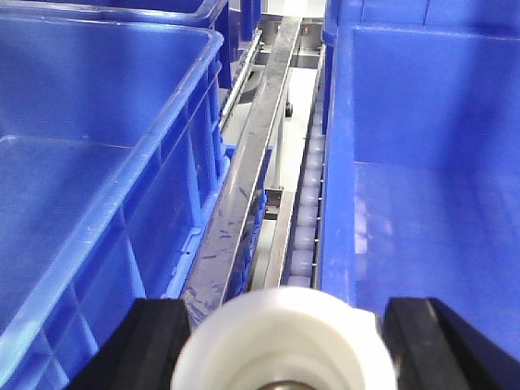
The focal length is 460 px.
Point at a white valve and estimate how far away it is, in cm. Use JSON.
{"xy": [266, 350], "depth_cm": 10.3}
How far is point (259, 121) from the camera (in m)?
0.59
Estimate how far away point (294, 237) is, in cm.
47.1
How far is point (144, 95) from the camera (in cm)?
54.9
